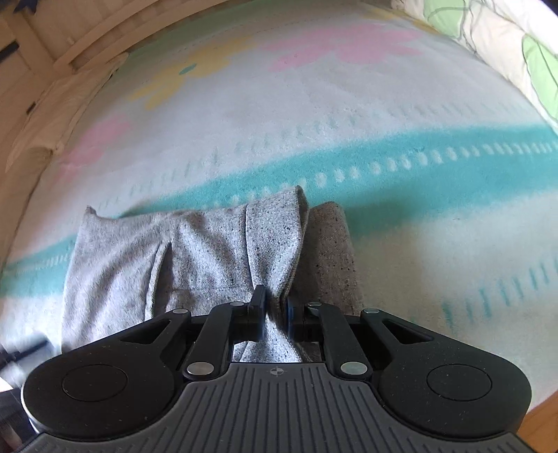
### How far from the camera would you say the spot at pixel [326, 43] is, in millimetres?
402

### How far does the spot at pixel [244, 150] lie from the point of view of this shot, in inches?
11.9

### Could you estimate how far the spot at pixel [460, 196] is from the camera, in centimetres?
19.0

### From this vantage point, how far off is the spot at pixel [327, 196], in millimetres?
232

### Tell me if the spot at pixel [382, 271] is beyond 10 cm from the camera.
yes

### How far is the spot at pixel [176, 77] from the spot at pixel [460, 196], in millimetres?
634

